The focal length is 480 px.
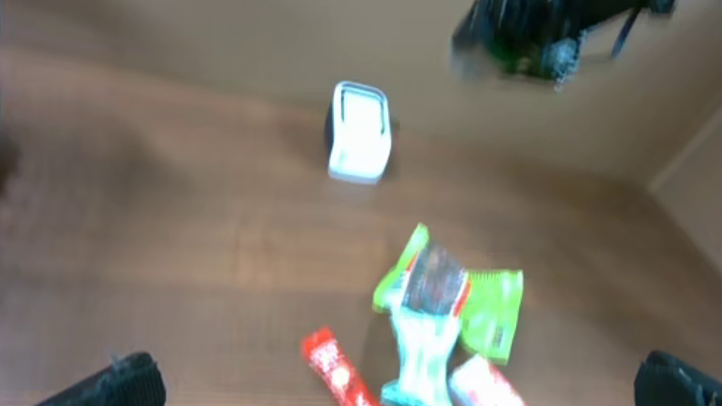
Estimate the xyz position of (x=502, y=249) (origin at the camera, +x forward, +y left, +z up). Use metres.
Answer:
(0.723, -0.220, -0.072)

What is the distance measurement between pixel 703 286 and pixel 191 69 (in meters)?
0.983

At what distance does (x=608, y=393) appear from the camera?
0.573 metres

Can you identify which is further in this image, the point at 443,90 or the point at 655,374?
the point at 443,90

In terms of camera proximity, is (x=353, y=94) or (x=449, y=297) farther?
(x=353, y=94)

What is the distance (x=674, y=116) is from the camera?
3.142 ft

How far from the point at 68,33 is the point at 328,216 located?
0.449 meters

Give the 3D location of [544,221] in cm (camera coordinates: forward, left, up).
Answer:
(82.1, -32.7, -3.3)

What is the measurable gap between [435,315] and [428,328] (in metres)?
0.034

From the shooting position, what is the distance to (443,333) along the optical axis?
51.6 cm

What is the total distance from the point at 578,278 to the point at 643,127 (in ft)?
1.473

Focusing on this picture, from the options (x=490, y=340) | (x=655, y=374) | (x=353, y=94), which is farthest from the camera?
(x=353, y=94)

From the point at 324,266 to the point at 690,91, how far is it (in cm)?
85.0

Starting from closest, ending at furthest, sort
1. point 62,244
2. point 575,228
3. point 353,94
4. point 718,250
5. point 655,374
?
point 655,374 < point 62,244 < point 353,94 < point 575,228 < point 718,250

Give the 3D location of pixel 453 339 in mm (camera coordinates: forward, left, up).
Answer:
(518, -103, -150)

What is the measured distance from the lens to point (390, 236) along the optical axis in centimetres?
66.2

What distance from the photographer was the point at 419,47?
78.4 cm

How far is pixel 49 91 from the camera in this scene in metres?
0.651

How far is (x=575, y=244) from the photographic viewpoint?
798 millimetres

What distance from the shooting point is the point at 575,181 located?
0.980 meters

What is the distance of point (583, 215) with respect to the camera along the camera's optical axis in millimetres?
887

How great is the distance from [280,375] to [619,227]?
74.4 cm
